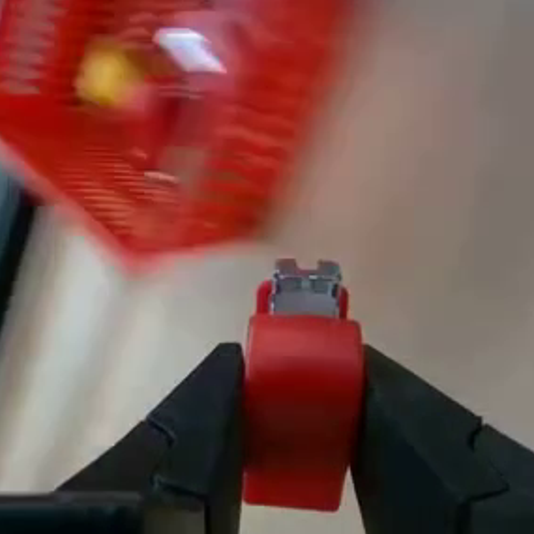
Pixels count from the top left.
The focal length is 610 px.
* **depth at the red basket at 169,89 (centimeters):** 25.1
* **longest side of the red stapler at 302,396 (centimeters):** 4.0
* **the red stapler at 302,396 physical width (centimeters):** 1.7
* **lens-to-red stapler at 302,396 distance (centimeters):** 8.7
